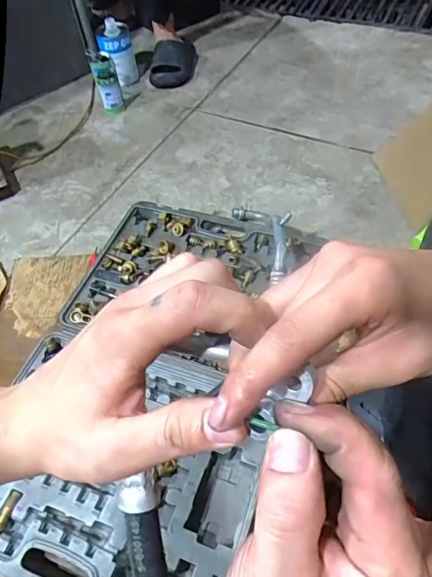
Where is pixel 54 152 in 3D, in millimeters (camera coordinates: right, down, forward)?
(-455, -382, 1214)

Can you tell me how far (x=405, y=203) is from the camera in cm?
82.4

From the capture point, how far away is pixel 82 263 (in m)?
0.955

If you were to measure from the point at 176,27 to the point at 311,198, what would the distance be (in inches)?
39.70

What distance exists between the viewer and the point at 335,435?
0.517ft

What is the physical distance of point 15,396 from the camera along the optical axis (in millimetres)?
218

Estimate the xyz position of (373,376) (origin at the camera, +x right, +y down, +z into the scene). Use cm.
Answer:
(6.8, 3.8, 18.7)

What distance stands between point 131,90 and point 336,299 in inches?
56.88

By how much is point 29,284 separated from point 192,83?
868 mm

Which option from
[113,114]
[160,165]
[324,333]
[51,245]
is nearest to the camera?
[324,333]

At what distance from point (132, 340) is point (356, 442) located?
9.9cm

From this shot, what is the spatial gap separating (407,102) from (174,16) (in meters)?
0.882

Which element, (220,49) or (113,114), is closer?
(113,114)

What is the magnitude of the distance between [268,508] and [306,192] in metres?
0.946

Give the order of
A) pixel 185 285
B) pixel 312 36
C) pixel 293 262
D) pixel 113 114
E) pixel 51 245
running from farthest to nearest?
pixel 312 36 → pixel 113 114 → pixel 51 245 → pixel 293 262 → pixel 185 285

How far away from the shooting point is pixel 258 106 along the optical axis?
1.288m

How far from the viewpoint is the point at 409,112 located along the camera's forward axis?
1204 millimetres

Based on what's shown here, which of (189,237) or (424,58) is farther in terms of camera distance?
(424,58)

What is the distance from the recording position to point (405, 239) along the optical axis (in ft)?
3.037

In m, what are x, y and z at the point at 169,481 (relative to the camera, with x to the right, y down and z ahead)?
(-0.069, 0.288, 0.644)

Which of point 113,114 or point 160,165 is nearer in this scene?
point 160,165

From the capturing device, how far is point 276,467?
16.2cm

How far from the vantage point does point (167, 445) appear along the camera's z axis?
0.175 metres
